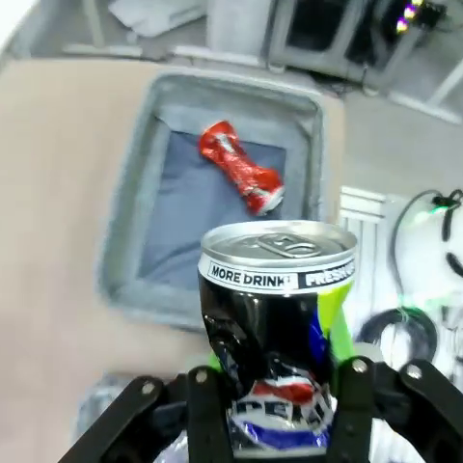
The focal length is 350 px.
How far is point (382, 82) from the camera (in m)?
1.447
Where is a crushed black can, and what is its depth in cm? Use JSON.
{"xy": [280, 318], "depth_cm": 9.7}
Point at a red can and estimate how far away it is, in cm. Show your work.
Pixel: (241, 169)
Edge pixels: (209, 127), (276, 206)
Span in pixels = √((276 − 209)² + (206 − 127)²) = 104 px
True span ≈ 12.6 cm
Distance from the camera = focal length × true span / span in pixels = 350 × 12.6 / 104 = 42.4 cm
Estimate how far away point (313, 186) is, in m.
0.393
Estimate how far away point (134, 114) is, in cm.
47.6
